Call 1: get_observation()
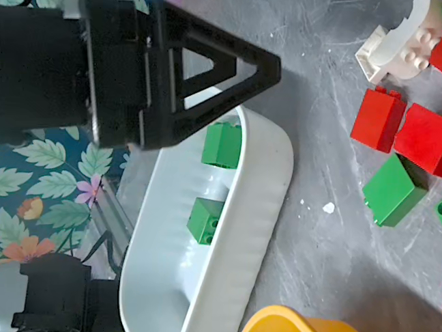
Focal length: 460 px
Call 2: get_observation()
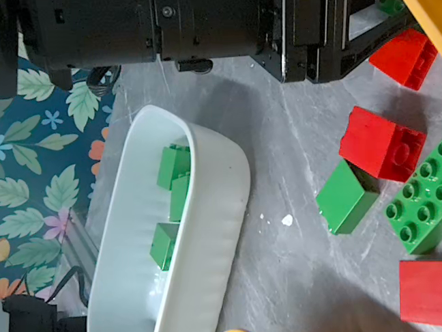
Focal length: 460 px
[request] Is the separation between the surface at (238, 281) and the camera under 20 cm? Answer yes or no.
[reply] no
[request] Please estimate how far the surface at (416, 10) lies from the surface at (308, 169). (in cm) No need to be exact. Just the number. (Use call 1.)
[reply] 16
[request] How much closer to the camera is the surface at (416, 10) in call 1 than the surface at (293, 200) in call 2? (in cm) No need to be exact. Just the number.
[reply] 7
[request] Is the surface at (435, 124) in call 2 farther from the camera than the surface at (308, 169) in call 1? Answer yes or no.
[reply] no
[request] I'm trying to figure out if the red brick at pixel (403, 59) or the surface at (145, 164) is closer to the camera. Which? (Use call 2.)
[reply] red brick at pixel (403, 59)
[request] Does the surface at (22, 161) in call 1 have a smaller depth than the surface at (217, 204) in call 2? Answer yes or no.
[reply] no
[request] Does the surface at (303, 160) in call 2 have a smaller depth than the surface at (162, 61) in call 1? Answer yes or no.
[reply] no
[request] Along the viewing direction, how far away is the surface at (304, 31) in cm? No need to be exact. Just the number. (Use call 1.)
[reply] 45
